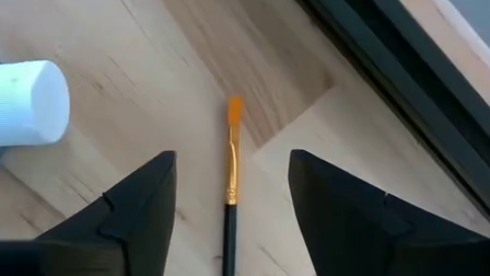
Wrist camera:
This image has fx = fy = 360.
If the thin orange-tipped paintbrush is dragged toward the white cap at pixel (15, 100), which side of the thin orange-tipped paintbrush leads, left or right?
Left.
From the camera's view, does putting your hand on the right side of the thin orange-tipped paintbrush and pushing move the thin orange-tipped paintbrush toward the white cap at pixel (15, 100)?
Yes.
